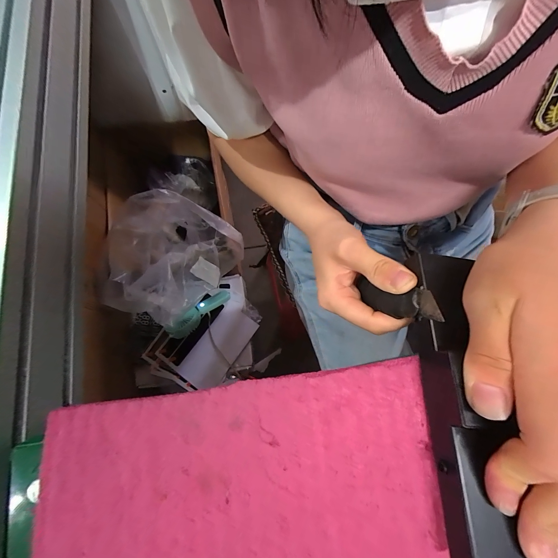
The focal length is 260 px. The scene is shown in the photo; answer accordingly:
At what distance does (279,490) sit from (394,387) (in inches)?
3.51

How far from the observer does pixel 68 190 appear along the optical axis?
0.26 metres

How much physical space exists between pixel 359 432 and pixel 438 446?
43mm

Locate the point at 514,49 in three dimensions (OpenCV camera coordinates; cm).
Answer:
(13.3, -13.0, 14.8)

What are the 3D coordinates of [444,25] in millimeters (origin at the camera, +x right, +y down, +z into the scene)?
(94, -144, 149)

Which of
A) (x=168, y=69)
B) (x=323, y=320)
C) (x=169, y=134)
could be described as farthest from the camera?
(x=169, y=134)

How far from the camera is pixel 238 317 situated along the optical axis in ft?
2.67

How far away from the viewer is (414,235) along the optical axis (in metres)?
0.33

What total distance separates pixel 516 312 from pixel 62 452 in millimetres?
255

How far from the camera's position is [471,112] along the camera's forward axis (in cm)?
18.2

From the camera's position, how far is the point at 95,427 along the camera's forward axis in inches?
6.09

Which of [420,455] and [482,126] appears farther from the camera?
[482,126]

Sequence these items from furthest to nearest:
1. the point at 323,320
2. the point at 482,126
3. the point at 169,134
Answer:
the point at 169,134, the point at 323,320, the point at 482,126

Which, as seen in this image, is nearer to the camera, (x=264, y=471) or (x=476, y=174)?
(x=264, y=471)

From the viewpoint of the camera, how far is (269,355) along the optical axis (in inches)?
36.94

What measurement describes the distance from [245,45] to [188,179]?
77.4cm

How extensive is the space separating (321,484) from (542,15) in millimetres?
278

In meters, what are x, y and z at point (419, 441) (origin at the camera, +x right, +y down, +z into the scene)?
(0.082, 0.096, 0.154)

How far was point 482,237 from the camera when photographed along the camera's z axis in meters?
0.40

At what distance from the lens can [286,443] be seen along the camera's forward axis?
15.2cm

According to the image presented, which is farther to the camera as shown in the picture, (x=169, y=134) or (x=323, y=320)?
(x=169, y=134)

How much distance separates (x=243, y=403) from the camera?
15.9 cm

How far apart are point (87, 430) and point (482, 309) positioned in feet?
0.76
